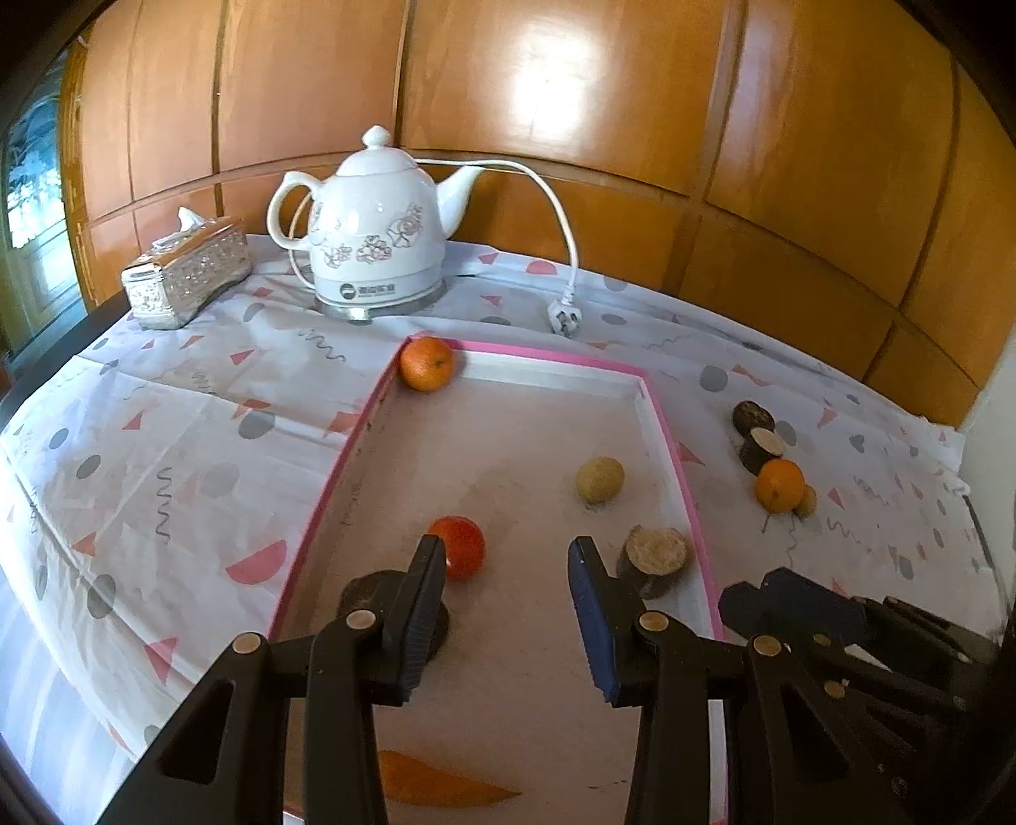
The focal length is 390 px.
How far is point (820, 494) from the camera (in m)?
0.27
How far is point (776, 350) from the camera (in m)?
0.44
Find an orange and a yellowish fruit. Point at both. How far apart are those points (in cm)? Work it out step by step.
Orange: at (428, 364), depth ≈ 25.9 cm
Yellowish fruit: at (600, 481), depth ≈ 21.4 cm
Offset in the image plane ≈ 13.0 cm
Depth offset = 25.9 − 21.4 = 4.5 cm
Distance = √(offset in the image plane² + depth offset²) = √(13.0² + 4.5²) = 13.8 cm
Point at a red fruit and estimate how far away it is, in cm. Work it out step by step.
Position in the image: (463, 546)
Edge pixels: (447, 516), (473, 576)
Size in pixels = √((473 − 447)² + (576 − 516)²) = 65 px
True size ≈ 3.1 cm
Distance from the camera = focal length × true size / size in pixels = 390 × 3.1 / 65 = 18.6 cm
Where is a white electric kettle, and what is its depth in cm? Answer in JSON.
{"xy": [375, 229], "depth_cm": 30.7}
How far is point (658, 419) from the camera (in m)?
0.25
